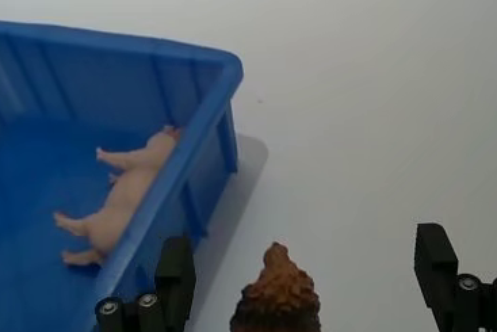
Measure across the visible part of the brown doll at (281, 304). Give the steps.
True span ≈ 3.0 cm
Endpoints: (237, 304), (320, 304)
Span in the image = 320 - 237 = 83 px
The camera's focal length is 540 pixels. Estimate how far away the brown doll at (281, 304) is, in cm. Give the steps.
Distance = focal length * true span / span in the image = 540 * 3.0 / 83 = 19.5 cm
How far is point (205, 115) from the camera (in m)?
0.253
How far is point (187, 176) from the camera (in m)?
0.243
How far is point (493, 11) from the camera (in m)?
0.421
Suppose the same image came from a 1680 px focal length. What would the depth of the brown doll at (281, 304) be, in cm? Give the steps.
Distance = focal length * true span / span in the image = 1680 * 3.0 / 83 = 60.7 cm
